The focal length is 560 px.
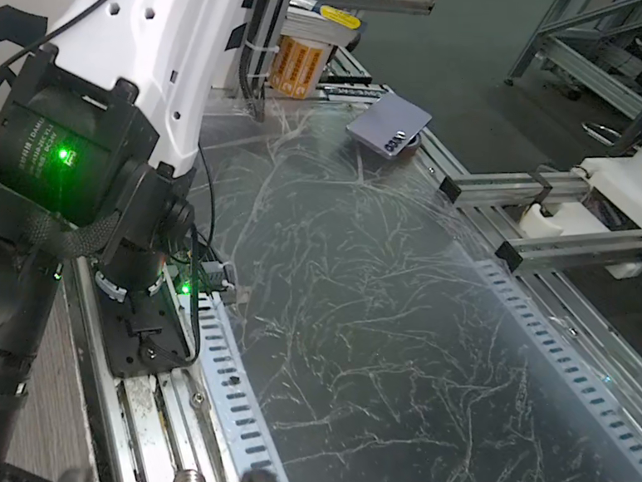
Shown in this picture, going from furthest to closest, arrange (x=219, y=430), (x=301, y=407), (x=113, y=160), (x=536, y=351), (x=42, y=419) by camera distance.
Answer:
1. (x=536, y=351)
2. (x=301, y=407)
3. (x=219, y=430)
4. (x=42, y=419)
5. (x=113, y=160)

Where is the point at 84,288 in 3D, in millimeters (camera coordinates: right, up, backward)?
(-215, -43, -482)

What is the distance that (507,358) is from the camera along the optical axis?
65.7 cm

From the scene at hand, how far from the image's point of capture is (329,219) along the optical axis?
70.3 centimetres

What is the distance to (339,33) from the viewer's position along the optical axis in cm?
85.2

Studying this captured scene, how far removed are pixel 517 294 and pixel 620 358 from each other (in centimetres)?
11.1

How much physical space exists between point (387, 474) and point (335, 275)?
201 millimetres

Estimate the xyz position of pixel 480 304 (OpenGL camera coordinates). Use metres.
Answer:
(0.162, -0.062, -0.702)

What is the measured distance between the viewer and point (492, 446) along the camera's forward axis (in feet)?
1.86

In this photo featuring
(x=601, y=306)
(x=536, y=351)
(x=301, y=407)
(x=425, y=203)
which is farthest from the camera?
(x=601, y=306)

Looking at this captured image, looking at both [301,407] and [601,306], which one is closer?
[301,407]

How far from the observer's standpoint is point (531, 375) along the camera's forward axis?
2.149ft

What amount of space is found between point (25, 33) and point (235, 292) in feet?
1.31

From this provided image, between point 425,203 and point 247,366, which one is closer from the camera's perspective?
point 247,366

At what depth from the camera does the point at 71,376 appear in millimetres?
431

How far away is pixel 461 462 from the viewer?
54.2cm

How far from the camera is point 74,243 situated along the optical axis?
247mm

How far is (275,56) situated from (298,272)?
371mm

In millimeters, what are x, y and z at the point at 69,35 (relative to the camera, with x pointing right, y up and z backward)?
(-124, 97, -252)

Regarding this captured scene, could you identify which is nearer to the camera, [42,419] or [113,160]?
[113,160]

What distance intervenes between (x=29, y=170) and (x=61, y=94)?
4.0 centimetres

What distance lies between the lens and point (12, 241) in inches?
8.18

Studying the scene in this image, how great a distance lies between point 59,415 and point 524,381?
17.80 inches
